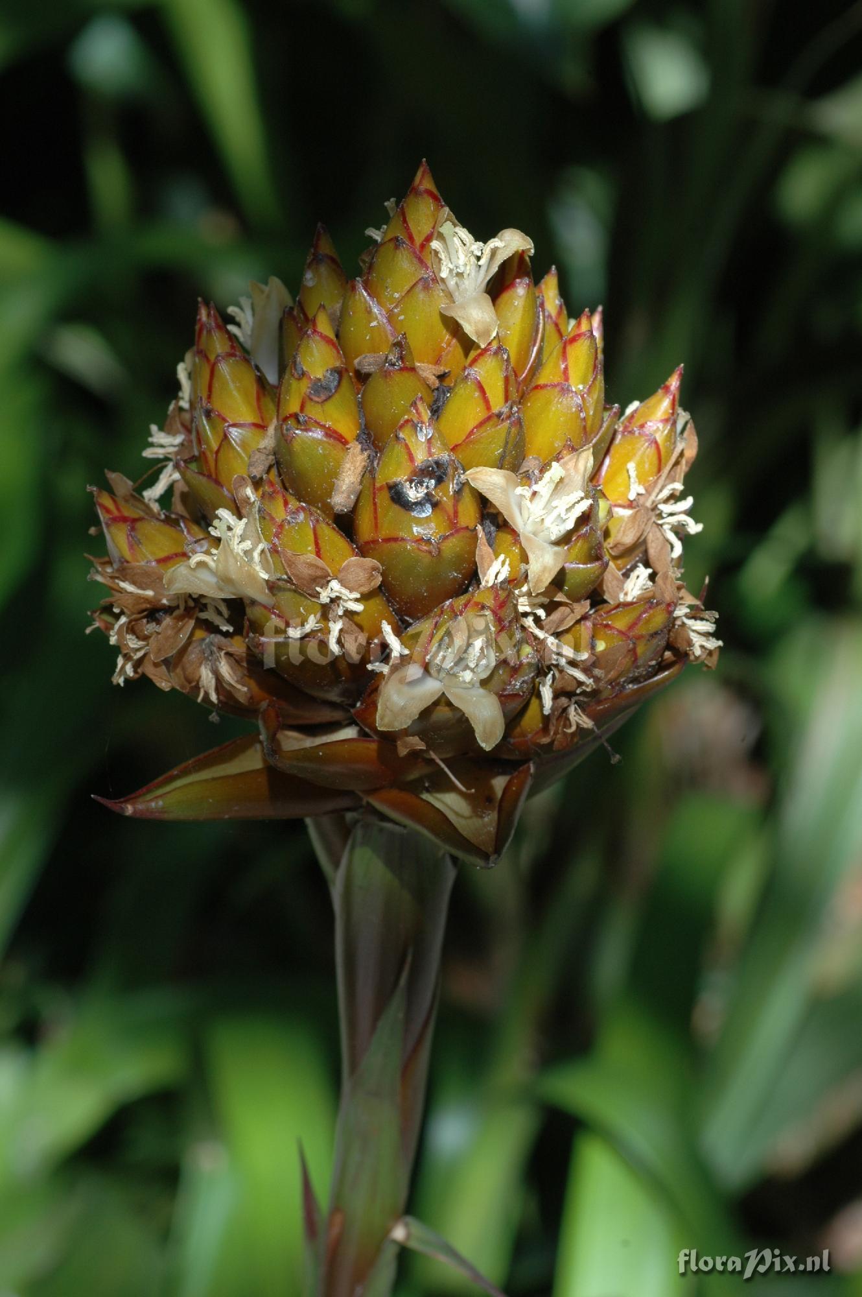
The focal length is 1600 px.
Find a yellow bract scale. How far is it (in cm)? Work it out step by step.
Location: (419, 517)
Endpoints: (413, 406), (424, 613)
Apparent size = sqrt((424 - 413)^2 + (613 - 406)^2) = 207 px
Actual size ≈ 2.0 cm
Distance = focal length * actual size / apparent size = 1600 * 2.0 / 207 = 15.5 cm
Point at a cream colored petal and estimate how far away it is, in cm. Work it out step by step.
Location: (267, 324)
Endpoints: (269, 381), (271, 275)
Apparent size = sqrt((271 - 269)^2 + (381 - 275)^2) = 106 px
Actual size ≈ 1.2 cm
Distance = focal length * actual size / apparent size = 1600 * 1.2 / 106 = 18.1 cm
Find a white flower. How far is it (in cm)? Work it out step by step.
Location: (540, 508)
Endpoints: (543, 589), (548, 464)
Apparent size = sqrt((548 - 543)^2 + (589 - 464)^2) = 125 px
Actual size ≈ 1.2 cm
Distance = focal length * actual size / apparent size = 1600 * 1.2 / 125 = 15.4 cm
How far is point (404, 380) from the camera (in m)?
0.160
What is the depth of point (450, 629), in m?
0.155
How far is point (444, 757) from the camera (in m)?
0.163
